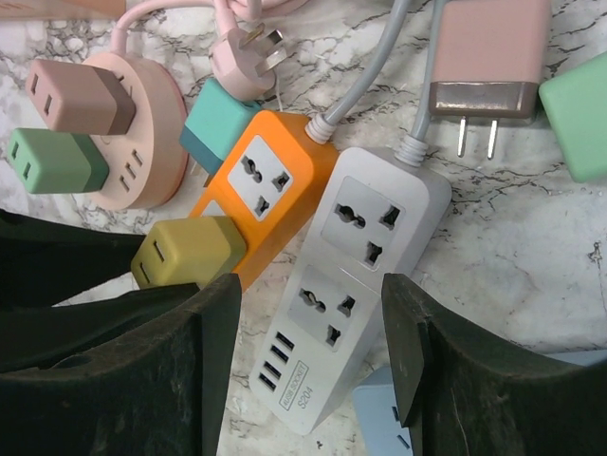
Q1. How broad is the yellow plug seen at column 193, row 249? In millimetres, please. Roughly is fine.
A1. 32mm

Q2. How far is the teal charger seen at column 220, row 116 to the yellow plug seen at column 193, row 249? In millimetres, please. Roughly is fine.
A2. 81mm

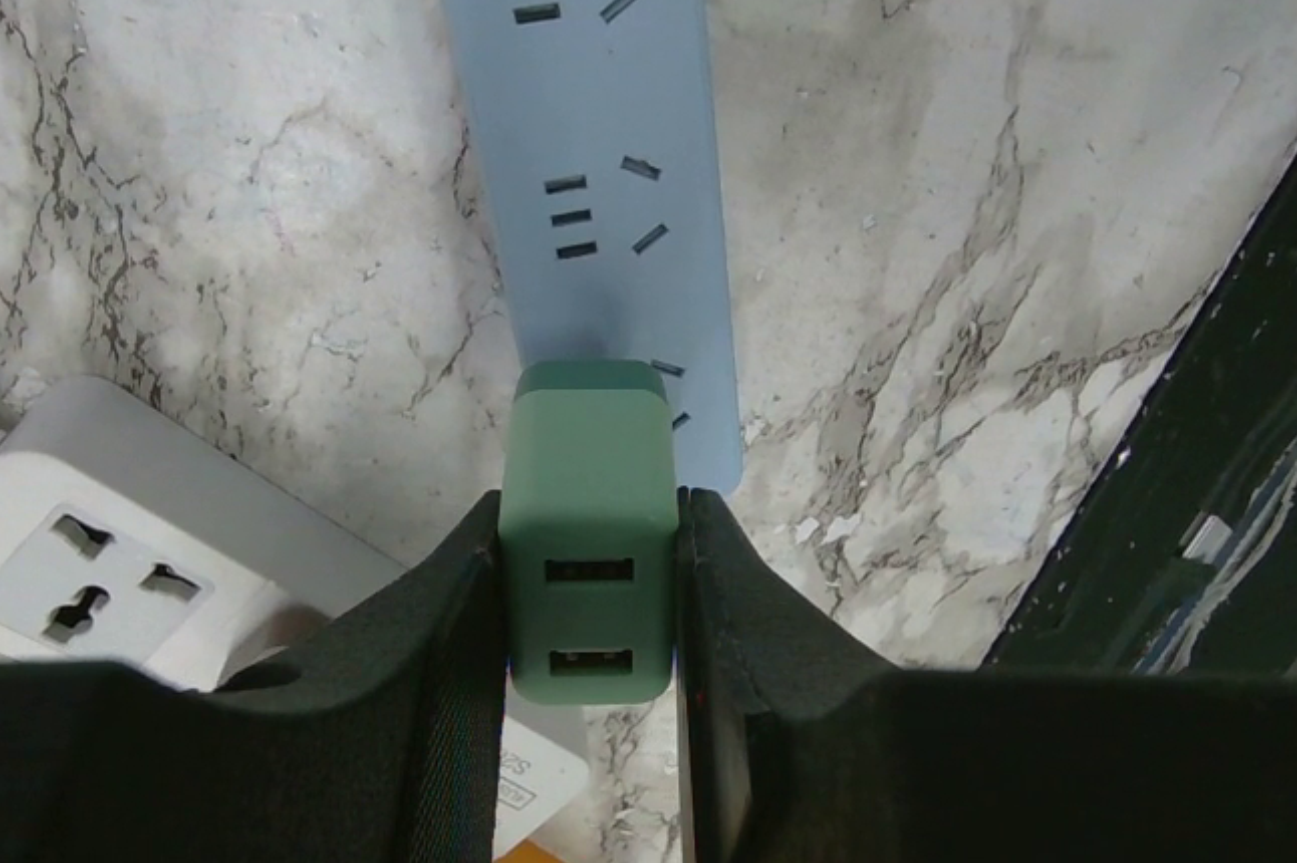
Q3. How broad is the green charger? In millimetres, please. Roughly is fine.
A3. 25mm

